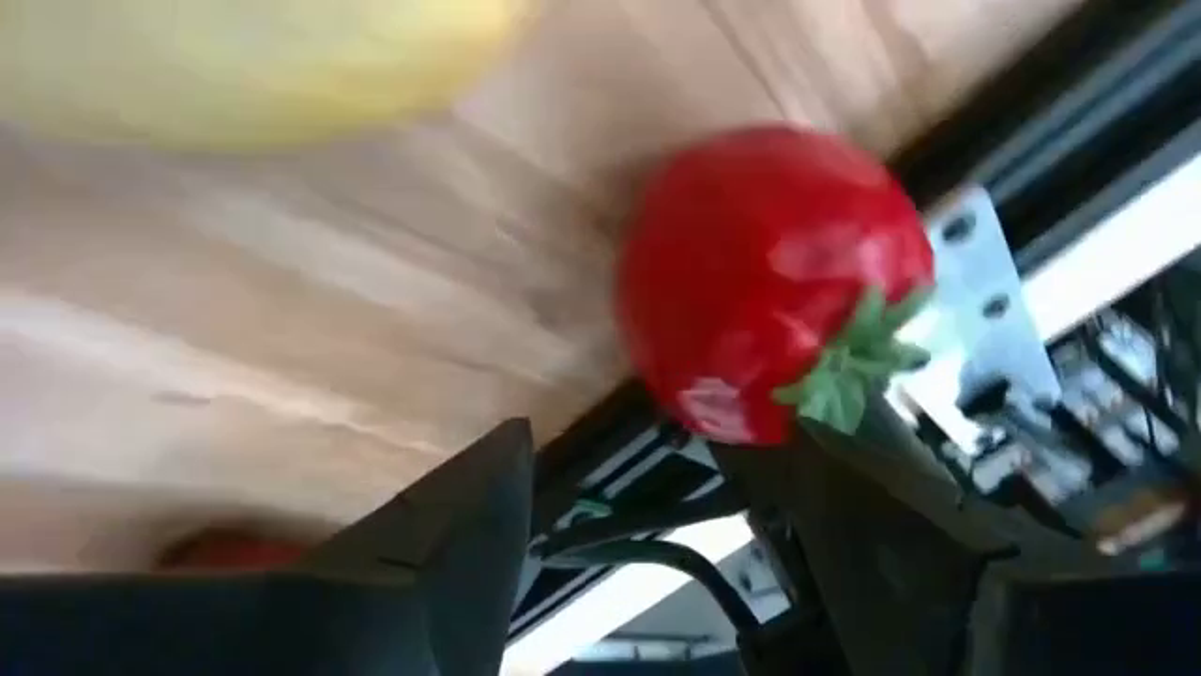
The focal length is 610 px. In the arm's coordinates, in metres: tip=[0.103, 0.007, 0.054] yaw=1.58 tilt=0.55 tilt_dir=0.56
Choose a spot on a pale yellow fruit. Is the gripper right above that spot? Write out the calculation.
Pale yellow fruit: at (184, 74)
Where the gripper would land: (572, 227)
Offset right in the image: about -0.067 m
Offset up in the image: about 0.049 m
Image right, in the arm's axes = (cos(yaw), sin(yaw)) = (cos(1.58), sin(1.58)) = (-0.009, 1.000)
Image up, in the arm's axes = (-sin(yaw), cos(yaw)) = (-1.000, -0.009)
Move = offset right * image right + offset up * image up = -0.067 * (-0.009, 1.000) + 0.049 * (-1.000, -0.009) = (-0.048, -0.067) m
New position = tip + move = (0.103, 0.007) + (-0.048, -0.067) = (0.055, -0.060) m
Distance to move = sqrt((-0.048)^2 + (-0.067)^2) = 0.082 m
Lined up (within 0.02 m)? 0.082 >= 0.02, so no
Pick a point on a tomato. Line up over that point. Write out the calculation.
Tomato: at (777, 261)
Where the gripper would land: (572, 227)
Offset right in the image: about 0.027 m
Offset up in the image: about 0.021 m (as if seen from straight overhead; perspective puts the point's pixel below the landing spot)
Image right, in the arm's axes = (cos(yaw), sin(yaw)) = (cos(1.58), sin(1.58)) = (-0.009, 1.000)
Image up, in the arm's axes = (-sin(yaw), cos(yaw)) = (-1.000, -0.009)
Move = offset right * image right + offset up * image up = 0.027 * (-0.009, 1.000) + 0.021 * (-1.000, -0.009) = (-0.021, 0.027) m
New position = tip + move = (0.103, 0.007) + (-0.021, 0.027) = (0.082, 0.034) m
Distance to move = sqrt((-0.021)^2 + 0.027^2) = 0.034 m
Lined up already (within 0.02 m)? 0.034 >= 0.02, so no
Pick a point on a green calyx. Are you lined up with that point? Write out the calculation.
Green calyx: at (866, 355)
Where the gripper would land: (572, 227)
Offset right in the image: about 0.044 m
Offset up in the image: about 0.003 m
Image right, in the arm's axes = (cos(yaw), sin(yaw)) = (cos(1.58), sin(1.58)) = (-0.009, 1.000)
Image up, in the arm's axes = (-sin(yaw), cos(yaw)) = (-1.000, -0.009)
Move = offset right * image right + offset up * image up = 0.044 * (-0.009, 1.000) + 0.003 * (-1.000, -0.009) = (-0.003, 0.044) m
New position = tip + move = (0.103, 0.007) + (-0.003, 0.044) = (0.100, 0.051) m
Distance to move = sqrt((-0.003)^2 + 0.044^2) = 0.044 m
Lined up (within 0.02 m)? 0.044 >= 0.02, so no
